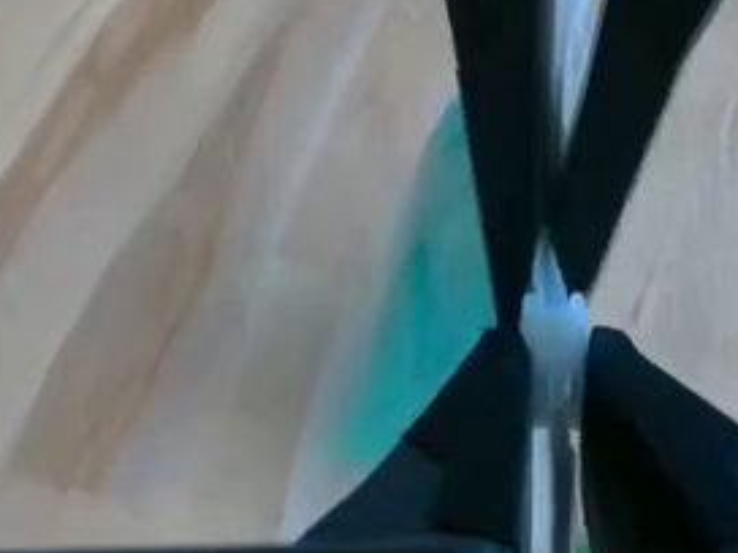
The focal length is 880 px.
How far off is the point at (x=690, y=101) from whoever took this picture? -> 0.348 meters
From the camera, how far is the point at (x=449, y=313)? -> 0.286 meters
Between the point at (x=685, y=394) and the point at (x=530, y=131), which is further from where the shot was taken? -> the point at (x=530, y=131)
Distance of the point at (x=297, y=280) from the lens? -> 0.292 meters
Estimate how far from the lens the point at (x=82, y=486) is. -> 0.258 meters
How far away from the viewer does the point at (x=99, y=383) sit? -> 0.270 meters
